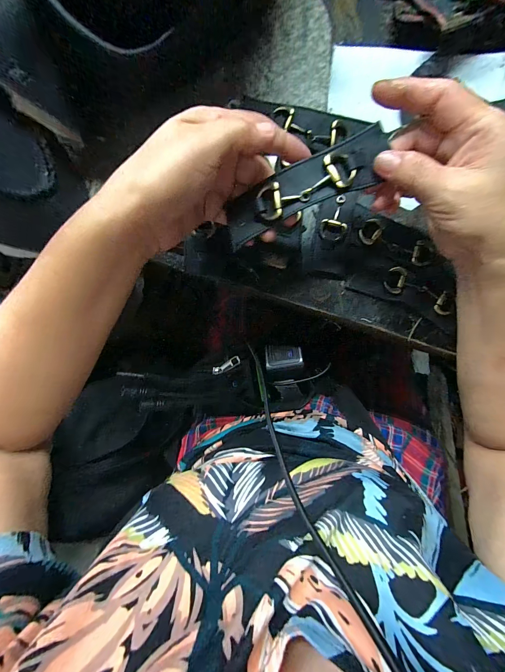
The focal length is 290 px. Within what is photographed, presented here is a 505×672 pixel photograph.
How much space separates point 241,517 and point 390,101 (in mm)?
311

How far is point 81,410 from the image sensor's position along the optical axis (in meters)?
0.445

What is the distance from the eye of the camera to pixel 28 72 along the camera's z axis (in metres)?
0.198

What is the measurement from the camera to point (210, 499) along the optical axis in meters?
0.229

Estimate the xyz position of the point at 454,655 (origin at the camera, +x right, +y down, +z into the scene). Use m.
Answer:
(0.100, 0.159, 0.142)

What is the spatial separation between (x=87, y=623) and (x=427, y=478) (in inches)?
15.13

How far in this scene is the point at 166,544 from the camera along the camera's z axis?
0.194 m

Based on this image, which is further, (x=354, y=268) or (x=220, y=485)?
(x=354, y=268)

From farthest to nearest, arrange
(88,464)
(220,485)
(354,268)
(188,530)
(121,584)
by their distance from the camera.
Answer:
(88,464) → (354,268) → (220,485) → (188,530) → (121,584)

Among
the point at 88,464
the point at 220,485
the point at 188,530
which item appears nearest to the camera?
the point at 188,530

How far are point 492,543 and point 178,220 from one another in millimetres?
325

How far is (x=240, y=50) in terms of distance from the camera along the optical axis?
260 millimetres

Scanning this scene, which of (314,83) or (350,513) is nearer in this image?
(350,513)

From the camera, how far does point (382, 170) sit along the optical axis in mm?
203

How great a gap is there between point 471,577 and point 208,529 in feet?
0.573

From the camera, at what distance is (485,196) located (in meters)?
0.178

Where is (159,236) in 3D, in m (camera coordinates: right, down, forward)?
(-0.063, -0.068, 0.194)

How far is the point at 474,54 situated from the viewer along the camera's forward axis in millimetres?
258

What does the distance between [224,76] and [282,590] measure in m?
0.392

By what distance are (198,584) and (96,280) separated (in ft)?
0.665

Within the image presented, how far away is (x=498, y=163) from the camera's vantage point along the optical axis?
174 mm

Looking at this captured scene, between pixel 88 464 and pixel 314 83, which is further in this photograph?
pixel 88 464

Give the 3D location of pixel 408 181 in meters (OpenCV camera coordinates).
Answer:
(0.106, -0.105, 0.195)
